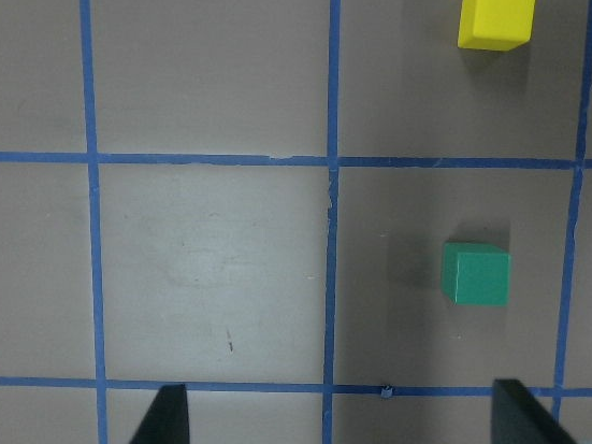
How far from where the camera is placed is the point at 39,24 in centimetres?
47.7

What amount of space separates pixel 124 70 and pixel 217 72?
0.300 feet

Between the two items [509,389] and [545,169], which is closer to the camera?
[509,389]

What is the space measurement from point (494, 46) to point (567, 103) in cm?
9.7

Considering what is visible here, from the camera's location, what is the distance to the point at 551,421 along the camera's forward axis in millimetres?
120

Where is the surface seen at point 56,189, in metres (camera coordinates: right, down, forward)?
(-0.242, -0.033, 0.503)

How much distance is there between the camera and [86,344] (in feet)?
1.737

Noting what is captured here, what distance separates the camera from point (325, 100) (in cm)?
48.3

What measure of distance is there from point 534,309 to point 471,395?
0.369 ft

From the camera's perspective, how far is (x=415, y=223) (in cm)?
50.0

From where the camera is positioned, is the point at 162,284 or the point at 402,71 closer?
the point at 402,71

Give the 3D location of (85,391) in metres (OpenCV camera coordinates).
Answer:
(-0.226, 0.182, 0.538)

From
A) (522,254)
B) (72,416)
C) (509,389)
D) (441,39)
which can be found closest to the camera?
(509,389)

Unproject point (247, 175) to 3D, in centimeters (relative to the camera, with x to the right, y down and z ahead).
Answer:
(-4.8, -4.6, 49.7)

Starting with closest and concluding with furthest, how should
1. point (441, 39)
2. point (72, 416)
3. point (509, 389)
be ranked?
1. point (509, 389)
2. point (441, 39)
3. point (72, 416)

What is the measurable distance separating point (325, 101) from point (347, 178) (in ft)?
0.260

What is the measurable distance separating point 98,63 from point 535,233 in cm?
46.5

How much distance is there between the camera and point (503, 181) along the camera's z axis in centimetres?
49.2

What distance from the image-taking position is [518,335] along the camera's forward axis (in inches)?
20.35

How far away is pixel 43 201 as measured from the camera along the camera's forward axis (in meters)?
0.506

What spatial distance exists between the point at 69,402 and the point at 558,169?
563 mm

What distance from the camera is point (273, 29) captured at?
0.473m

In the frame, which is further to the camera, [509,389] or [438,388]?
[438,388]
